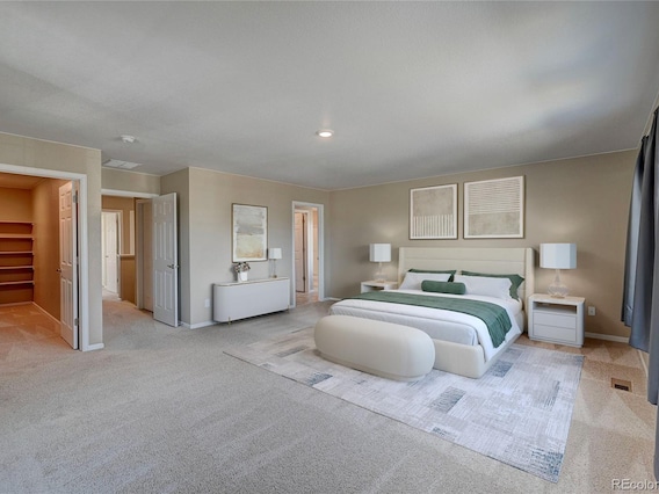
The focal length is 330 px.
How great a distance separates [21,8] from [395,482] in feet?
10.2

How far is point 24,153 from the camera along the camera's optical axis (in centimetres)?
347

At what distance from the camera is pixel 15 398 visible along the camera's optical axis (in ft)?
8.88

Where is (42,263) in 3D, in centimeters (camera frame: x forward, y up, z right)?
(606, -32, -545)

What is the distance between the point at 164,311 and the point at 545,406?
17.0ft

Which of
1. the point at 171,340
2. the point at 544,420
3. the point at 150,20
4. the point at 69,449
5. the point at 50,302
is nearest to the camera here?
the point at 150,20

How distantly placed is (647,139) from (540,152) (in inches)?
50.5

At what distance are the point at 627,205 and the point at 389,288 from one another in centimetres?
336

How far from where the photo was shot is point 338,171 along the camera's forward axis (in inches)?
212

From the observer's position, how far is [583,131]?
11.8 feet

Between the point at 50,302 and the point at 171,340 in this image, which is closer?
the point at 171,340

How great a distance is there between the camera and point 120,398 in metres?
2.75

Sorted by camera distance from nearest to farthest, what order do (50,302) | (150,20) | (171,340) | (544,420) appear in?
1. (150,20)
2. (544,420)
3. (171,340)
4. (50,302)

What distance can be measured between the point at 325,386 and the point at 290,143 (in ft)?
8.62

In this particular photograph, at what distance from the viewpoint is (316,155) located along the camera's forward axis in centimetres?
441

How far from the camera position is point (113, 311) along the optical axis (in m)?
6.20

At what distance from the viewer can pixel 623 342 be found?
4370mm

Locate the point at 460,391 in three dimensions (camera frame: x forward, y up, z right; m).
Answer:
(2.98, -1.27, 1.14)

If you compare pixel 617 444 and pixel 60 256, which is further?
pixel 60 256

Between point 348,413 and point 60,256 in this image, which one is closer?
point 348,413

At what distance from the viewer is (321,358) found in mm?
3703

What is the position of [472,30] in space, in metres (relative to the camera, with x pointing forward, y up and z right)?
(1.85, 1.18, 0.78)

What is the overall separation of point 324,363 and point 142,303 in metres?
4.64
